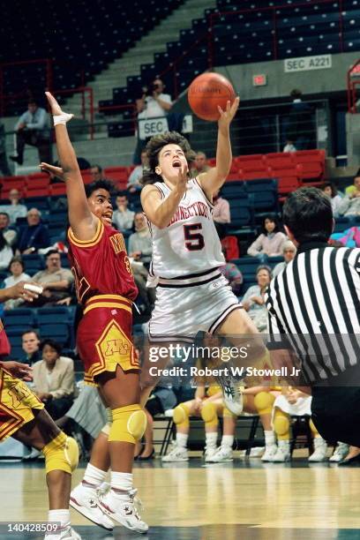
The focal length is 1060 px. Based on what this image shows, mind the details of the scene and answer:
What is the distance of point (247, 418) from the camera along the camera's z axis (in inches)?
448

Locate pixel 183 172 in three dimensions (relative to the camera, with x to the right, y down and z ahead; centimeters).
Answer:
(2, -54, 580)

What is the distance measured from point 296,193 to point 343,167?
1380 cm

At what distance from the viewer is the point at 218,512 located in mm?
6441

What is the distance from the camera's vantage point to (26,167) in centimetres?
2131

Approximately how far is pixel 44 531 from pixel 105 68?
18.3m

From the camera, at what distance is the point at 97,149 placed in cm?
2042

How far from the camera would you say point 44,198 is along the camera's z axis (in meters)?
18.0

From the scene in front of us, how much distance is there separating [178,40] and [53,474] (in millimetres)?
18139

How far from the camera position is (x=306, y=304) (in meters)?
4.01

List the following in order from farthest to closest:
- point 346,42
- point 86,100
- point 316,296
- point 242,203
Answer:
point 86,100, point 346,42, point 242,203, point 316,296

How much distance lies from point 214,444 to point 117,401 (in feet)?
17.0

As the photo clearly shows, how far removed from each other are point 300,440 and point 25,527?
20.1ft

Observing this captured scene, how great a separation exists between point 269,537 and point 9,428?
4.44ft

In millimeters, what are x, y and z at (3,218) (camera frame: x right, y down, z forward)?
(-2702, -792, 16234)

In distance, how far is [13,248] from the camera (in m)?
16.1

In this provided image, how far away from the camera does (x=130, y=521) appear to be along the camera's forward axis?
18.4 ft

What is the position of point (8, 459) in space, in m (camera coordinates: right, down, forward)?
(-1.93, 2.13, 11.91)

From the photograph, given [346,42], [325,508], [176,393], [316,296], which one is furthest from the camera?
[346,42]

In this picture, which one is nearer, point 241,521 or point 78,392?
point 241,521

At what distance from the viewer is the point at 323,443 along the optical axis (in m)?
10.3

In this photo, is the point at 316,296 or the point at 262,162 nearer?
the point at 316,296

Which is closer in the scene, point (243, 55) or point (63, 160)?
point (63, 160)
